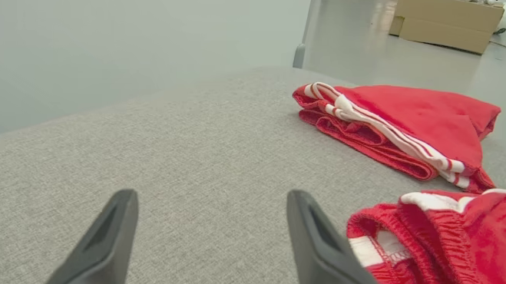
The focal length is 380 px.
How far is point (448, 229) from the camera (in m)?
0.20
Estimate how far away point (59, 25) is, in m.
0.64
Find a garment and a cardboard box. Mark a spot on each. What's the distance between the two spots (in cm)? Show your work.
Garment: at (417, 129), depth: about 36.2 cm
Cardboard box: at (454, 15), depth: about 232.2 cm
Gap in the image plane: about 168.8 cm
Depth gap = 232.2 - 36.2 = 196.0 cm
Total distance = sqrt(gap in the image plane^2 + depth gap^2) = sqrt(168.8^2 + 196.0^2) = 258.7 cm
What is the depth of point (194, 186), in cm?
28.1
